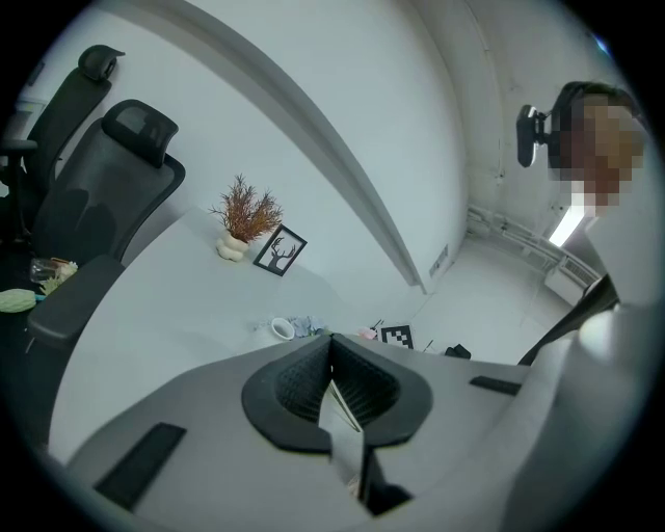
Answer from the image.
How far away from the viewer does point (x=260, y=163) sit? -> In camera coordinates, point (x=260, y=163) has a depth of 676 millimetres.
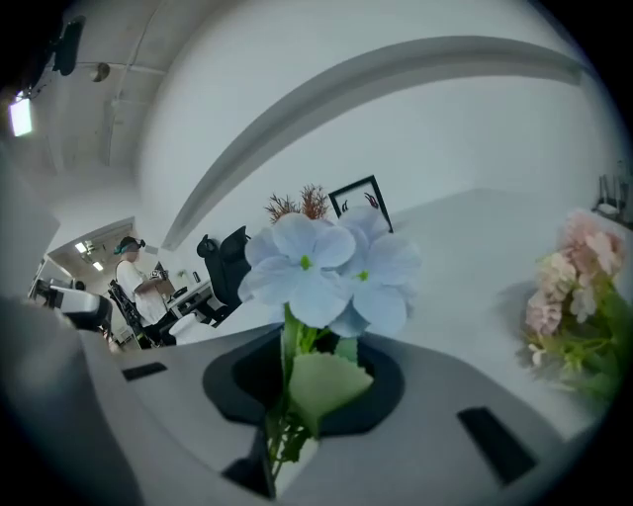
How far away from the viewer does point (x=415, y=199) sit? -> In camera coordinates, point (x=415, y=199) has a depth of 602 millimetres.
